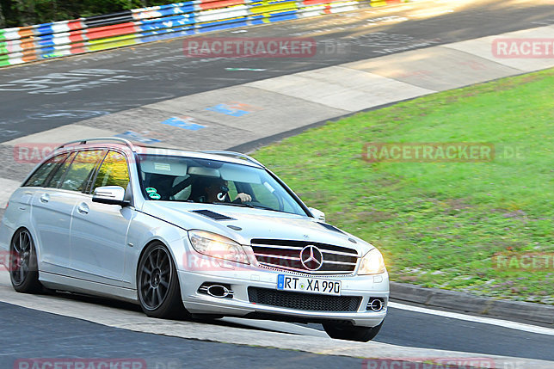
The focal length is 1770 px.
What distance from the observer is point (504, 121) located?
3664 cm

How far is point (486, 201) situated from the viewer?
87.9ft

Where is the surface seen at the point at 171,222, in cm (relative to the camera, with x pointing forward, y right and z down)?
(1462, -87, 31)

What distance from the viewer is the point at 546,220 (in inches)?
955

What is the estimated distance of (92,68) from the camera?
53860 mm

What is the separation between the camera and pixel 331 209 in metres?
28.1

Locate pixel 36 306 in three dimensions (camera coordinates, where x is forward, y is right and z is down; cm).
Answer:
(1577, -214, 109)

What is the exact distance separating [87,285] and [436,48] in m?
39.5

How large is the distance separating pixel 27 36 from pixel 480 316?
3934 cm

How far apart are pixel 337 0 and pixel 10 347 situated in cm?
5805

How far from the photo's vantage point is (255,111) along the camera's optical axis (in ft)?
142

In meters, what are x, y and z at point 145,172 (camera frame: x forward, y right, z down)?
(16.37, -1.21, -0.11)

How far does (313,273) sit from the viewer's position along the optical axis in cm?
1437

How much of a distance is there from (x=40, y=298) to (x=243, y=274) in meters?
4.18

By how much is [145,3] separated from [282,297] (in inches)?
2433

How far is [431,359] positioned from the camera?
12.0m

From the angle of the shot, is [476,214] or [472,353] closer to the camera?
[472,353]

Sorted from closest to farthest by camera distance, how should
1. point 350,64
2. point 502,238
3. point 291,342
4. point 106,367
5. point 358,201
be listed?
point 106,367 → point 291,342 → point 502,238 → point 358,201 → point 350,64

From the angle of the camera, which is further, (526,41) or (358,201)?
(526,41)

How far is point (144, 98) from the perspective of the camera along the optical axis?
45097 millimetres

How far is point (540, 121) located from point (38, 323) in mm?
23274

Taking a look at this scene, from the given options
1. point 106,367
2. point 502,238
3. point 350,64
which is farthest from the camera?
point 350,64
